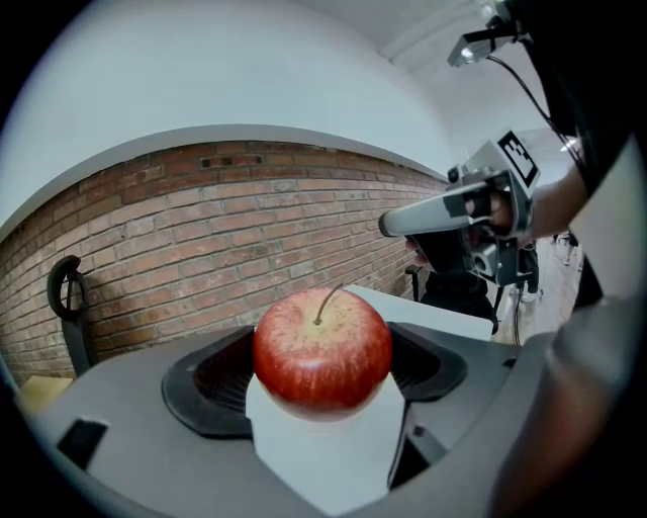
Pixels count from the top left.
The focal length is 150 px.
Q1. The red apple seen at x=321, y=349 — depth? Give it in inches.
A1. Approximately 2.2 inches.

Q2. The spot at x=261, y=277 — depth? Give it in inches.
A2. Approximately 20.0 inches.

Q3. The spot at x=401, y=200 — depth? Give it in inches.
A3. Approximately 38.3 inches.

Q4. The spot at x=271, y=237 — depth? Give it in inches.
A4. Approximately 20.6 inches.

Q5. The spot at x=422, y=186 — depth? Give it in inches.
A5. Approximately 46.3 inches.

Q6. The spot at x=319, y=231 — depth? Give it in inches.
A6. Approximately 24.7 inches.

